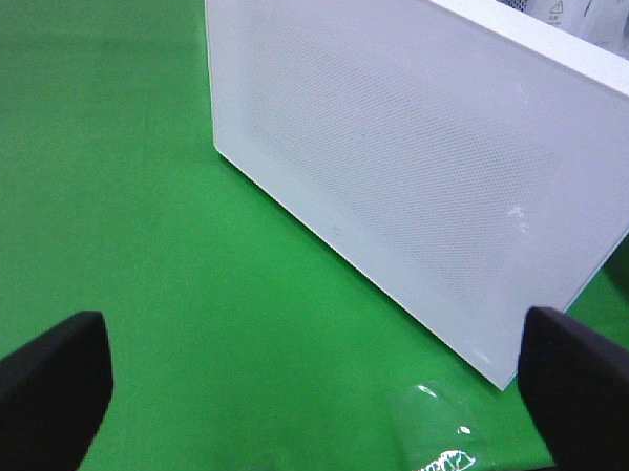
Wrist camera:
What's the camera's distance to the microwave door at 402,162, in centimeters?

32.4 centimeters.

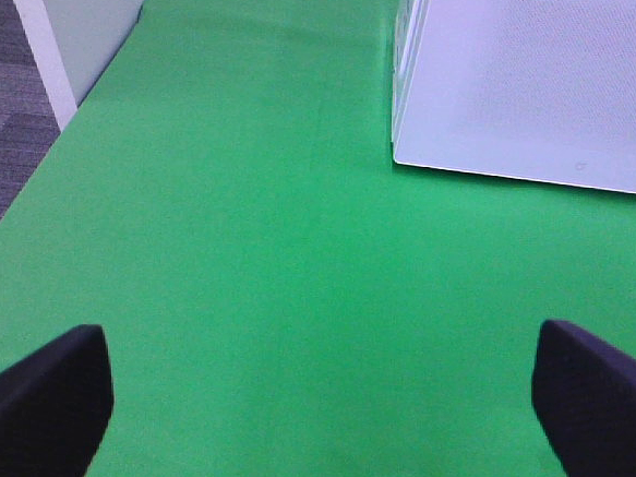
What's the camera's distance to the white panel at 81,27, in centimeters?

58.0 centimeters.

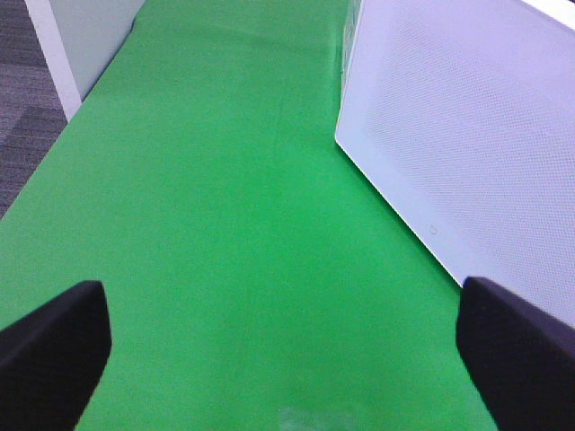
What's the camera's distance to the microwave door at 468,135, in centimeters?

34.9 centimeters.

